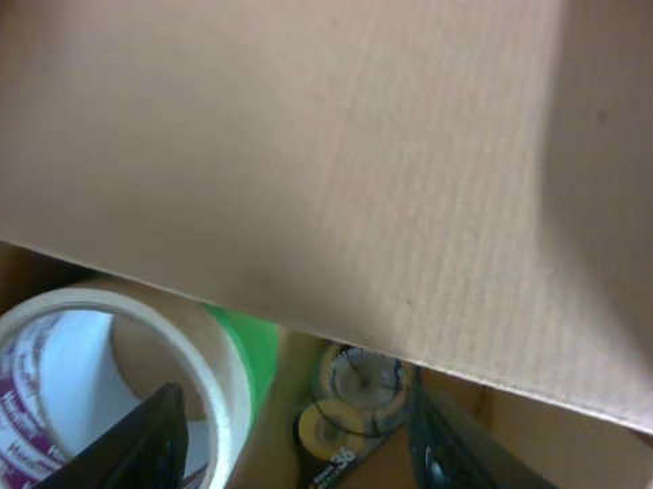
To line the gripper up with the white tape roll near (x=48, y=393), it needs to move 10.1 centimetres to the left.
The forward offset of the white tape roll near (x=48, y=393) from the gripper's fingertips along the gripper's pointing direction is 6.2 centimetres.
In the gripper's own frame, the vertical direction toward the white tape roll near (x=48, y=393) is down.
